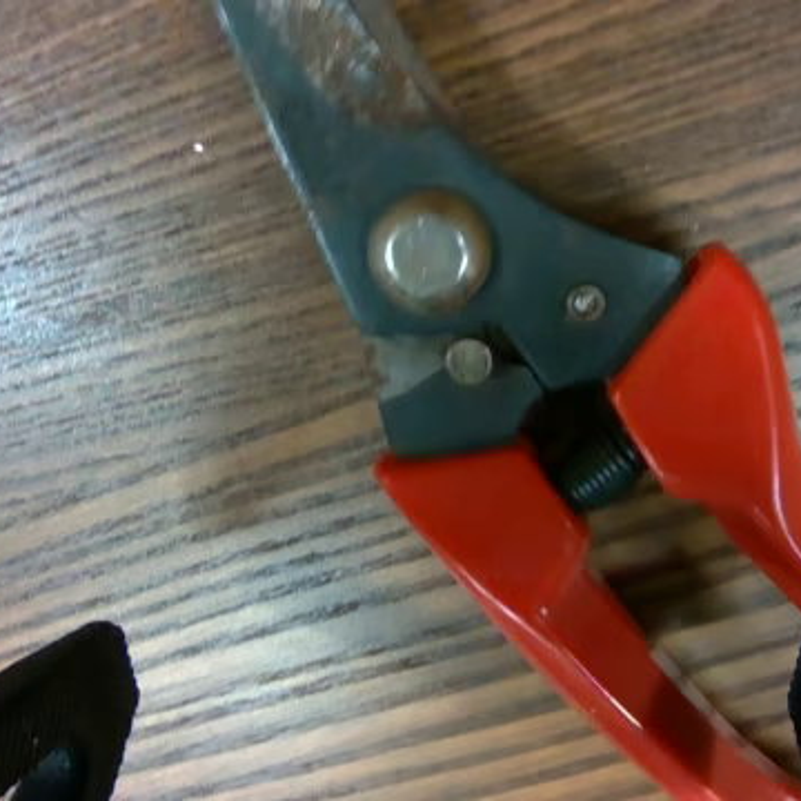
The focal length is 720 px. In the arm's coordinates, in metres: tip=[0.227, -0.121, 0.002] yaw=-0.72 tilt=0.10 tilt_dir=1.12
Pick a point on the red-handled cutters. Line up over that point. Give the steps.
Red-handled cutters: at (579, 423)
Spot straight below the gripper: (462, 591)
Offset right in the image: about 0.015 m
Offset up in the image: about 0.032 m
Image right, in the arm's axes = (cos(yaw), sin(yaw)) = (cos(-0.72), sin(-0.72)) = (0.752, -0.659)
Image up, in the arm's axes = (-sin(yaw), cos(yaw)) = (0.659, 0.752)
Move = offset right * image right + offset up * image up = 0.015 * (0.752, -0.659) + 0.032 * (0.659, 0.752) = (0.032, 0.014) m
Target = tip + move = (0.227, -0.121) + (0.032, 0.014) = (0.259, -0.107) m
Distance to move = sqrt(0.032^2 + 0.014^2) = 0.035 m
Already lined up (within 0.02 m)? 0.035 >= 0.02, so no
